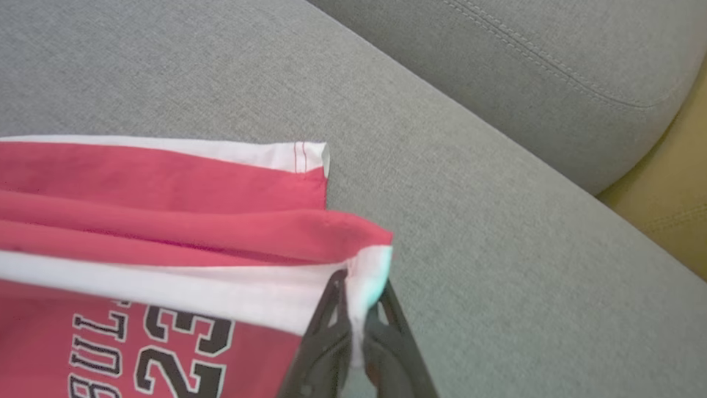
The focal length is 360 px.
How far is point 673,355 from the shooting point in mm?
196

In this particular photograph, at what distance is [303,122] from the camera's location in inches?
8.68

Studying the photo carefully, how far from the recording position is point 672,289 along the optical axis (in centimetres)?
21.9

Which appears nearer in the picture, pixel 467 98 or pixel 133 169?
pixel 133 169

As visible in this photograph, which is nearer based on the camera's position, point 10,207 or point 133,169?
point 10,207

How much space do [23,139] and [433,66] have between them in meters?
0.31

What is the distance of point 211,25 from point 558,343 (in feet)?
0.92

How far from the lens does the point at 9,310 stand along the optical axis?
0.444 feet

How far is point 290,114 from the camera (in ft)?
0.73

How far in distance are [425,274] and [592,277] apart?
0.347 feet

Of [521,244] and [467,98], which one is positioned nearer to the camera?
[521,244]

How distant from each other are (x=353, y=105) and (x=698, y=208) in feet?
1.02

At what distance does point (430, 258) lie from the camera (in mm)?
194

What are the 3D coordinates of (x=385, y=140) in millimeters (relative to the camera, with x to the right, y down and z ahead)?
(19, -34, 225)

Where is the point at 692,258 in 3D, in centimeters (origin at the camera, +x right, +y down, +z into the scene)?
(30.1, 5.1, 30.7)

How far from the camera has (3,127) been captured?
0.19 metres

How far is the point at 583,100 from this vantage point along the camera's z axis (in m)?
0.32
